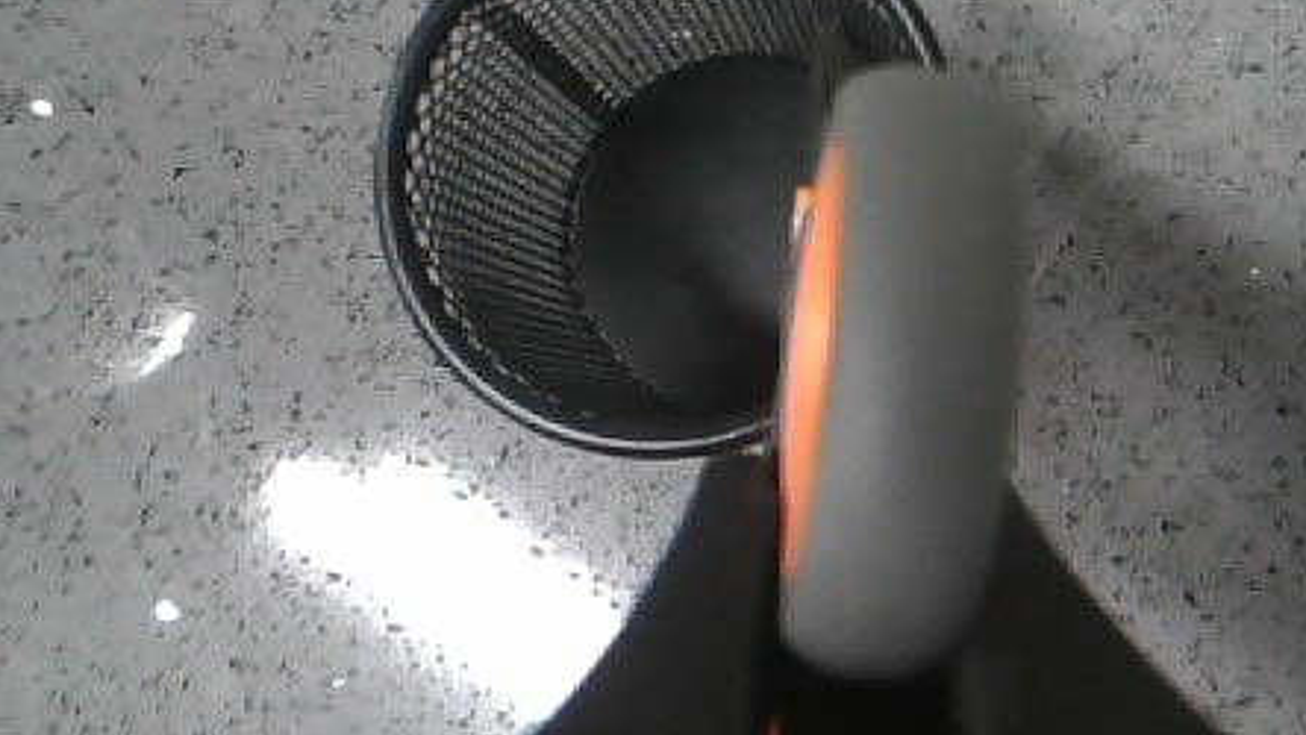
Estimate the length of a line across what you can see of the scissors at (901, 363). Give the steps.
Physical span ≈ 3.5 cm
Endpoints: (885, 676), (917, 65)
Span in pixels = √((917 − 885)² + (676 − 65)²) = 612 px
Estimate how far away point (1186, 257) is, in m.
0.302
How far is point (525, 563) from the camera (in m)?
0.297
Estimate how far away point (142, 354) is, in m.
0.310
